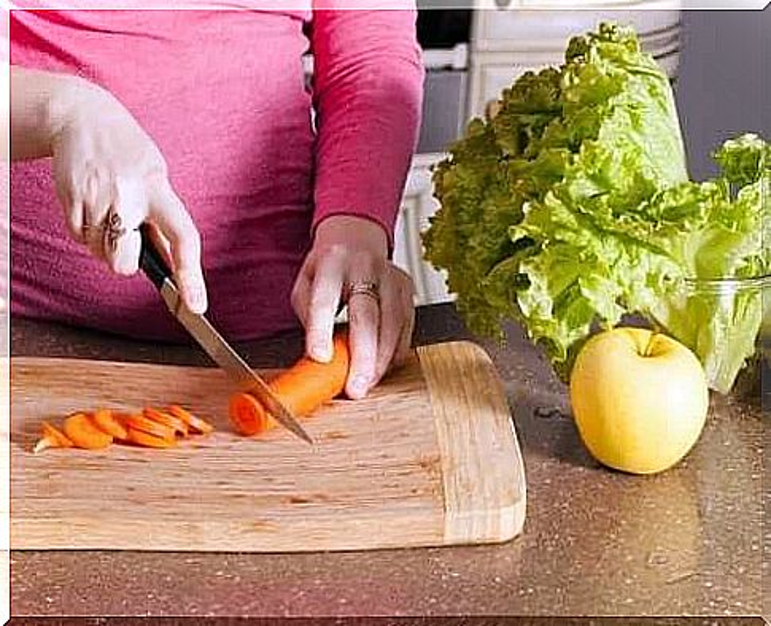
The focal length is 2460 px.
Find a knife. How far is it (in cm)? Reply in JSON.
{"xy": [212, 337], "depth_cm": 142.3}
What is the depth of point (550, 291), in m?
1.349
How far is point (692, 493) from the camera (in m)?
1.359
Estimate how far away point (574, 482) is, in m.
1.365
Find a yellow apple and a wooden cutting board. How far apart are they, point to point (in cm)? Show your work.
Yellow apple: pixel (638, 399), depth ≈ 132.9 cm
Wooden cutting board: pixel (274, 475), depth ≈ 133.7 cm
Gap across the image ≈ 20.1 cm
Depth gap = 133.7 − 132.9 = 0.8 cm
Distance = √(gap across the image² + depth gap²) = √(20.1² + 0.8²) = 20.1 cm
